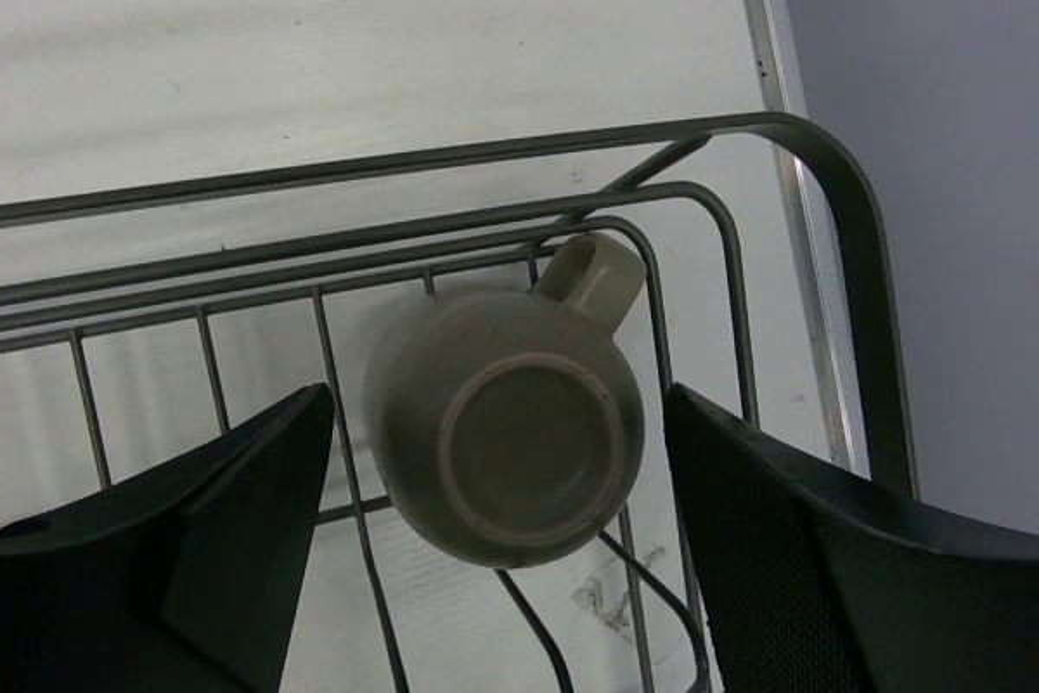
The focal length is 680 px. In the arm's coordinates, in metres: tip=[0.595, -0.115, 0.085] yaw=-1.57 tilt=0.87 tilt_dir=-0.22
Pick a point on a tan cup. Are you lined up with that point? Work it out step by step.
Tan cup: at (506, 423)
Going straight down, the gripper lands at: (492, 369)
Offset right in the image ~ 0.001 m
Offset up in the image ~ -0.009 m
Image right, in the arm's axes = (cos(yaw), sin(yaw)) = (cos(-1.57), sin(-1.57)) = (0.001, -1.000)
Image up, in the arm's axes = (-sin(yaw), cos(yaw)) = (1.000, 0.001)
Move = offset right * image right + offset up * image up = 0.001 * (0.001, -1.000) + (-0.009) * (1.000, 0.001) = (-0.009, -0.001) m
Goal = tip + move = (0.595, -0.115) + (-0.009, -0.001) = (0.586, -0.116) m
Distance to move = sqrt((-0.009)**2 + (-0.001)**2) = 0.009 m
Lined up (within 0.02 m)? 0.009 < 0.02, so yes
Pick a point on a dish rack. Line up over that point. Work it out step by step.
Dish rack: at (37, 312)
Going straight down, the gripper lands at: (492, 369)
Offset right in the image ~ -0.113 m
Offset up in the image ~ 0.011 m
Image right, in the arm's axes = (cos(yaw), sin(yaw)) = (cos(-1.57), sin(-1.57)) = (0.001, -1.000)
Image up, in the arm's axes = (-sin(yaw), cos(yaw)) = (1.000, 0.001)
Move = offset right * image right + offset up * image up = -0.113 * (0.001, -1.000) + 0.011 * (1.000, 0.001) = (0.011, 0.113) m
Goal = tip + move = (0.595, -0.115) + (0.011, 0.113) = (0.606, -0.002) m
Distance to move = sqrt(0.011**2 + 0.113**2) = 0.114 m
Lined up to begin with (within 0.02 m)? 0.114 >= 0.02, so no
